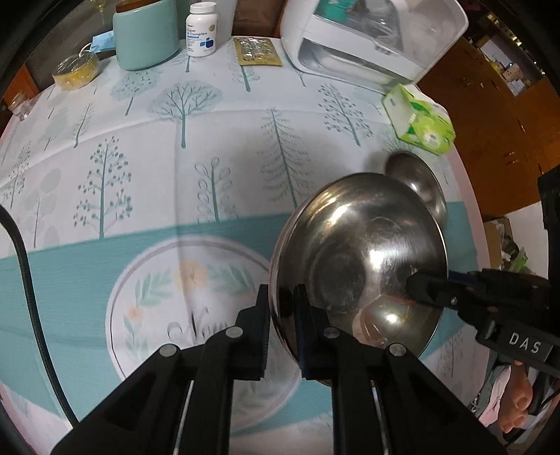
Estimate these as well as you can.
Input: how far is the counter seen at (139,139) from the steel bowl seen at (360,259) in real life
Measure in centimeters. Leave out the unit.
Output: 25.9
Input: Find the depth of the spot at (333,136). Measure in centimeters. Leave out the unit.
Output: 25.6
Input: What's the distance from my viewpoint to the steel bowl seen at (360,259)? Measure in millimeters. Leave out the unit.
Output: 146
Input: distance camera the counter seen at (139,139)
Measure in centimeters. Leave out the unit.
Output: 19.3
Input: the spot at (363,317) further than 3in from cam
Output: yes
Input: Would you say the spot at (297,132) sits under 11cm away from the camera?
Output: no
